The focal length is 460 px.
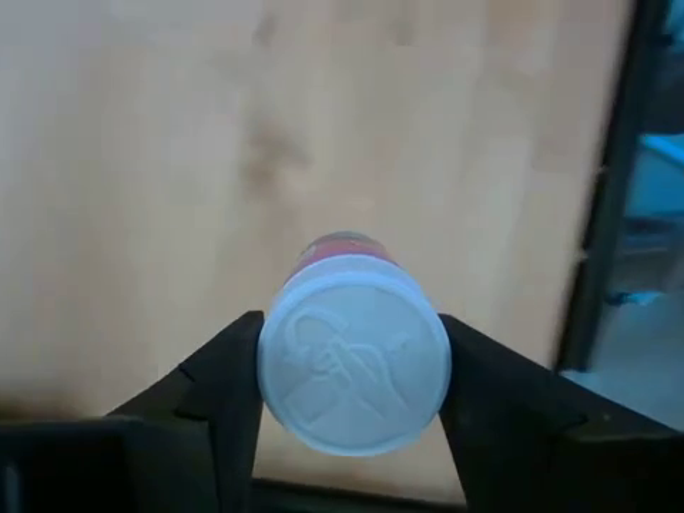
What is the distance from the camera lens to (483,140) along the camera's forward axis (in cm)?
31.7

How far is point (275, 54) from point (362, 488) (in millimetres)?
295

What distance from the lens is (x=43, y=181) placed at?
0.27m

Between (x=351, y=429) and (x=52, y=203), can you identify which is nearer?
(x=351, y=429)

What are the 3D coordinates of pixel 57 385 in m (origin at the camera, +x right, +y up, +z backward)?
(-0.182, -0.083, -0.281)

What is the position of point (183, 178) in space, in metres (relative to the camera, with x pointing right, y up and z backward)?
(-0.101, 0.049, -0.285)

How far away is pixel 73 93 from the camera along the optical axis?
27.0cm

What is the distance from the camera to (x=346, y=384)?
9.0 centimetres

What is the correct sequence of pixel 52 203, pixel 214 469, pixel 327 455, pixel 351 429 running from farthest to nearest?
pixel 327 455 > pixel 52 203 > pixel 351 429 > pixel 214 469

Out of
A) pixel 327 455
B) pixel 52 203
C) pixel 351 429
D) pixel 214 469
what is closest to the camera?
pixel 214 469

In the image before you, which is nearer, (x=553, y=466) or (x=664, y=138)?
(x=553, y=466)

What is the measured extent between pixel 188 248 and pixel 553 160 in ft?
0.83

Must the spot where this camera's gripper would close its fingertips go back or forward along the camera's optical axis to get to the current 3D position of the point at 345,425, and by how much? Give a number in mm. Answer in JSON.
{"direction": "back", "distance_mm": 19}

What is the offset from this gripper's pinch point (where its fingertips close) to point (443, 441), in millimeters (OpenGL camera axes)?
(69, -110, -218)

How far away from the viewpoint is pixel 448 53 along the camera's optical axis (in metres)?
0.31

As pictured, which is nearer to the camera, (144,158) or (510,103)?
(144,158)

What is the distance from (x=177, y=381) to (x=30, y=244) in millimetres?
265

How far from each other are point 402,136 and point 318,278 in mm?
238

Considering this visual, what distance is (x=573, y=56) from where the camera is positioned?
1.059 ft

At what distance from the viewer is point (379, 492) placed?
1.058 feet

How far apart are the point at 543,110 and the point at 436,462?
0.25 metres

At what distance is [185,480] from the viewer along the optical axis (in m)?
0.05

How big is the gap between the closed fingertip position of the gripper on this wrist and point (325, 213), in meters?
0.20

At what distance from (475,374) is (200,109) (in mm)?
256

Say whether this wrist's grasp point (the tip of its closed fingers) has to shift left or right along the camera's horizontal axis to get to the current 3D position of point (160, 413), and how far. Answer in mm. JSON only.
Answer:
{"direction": "left", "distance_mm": 26}

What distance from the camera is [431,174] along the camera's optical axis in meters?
0.31

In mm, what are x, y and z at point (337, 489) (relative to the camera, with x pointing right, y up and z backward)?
(-4, -160, -316)
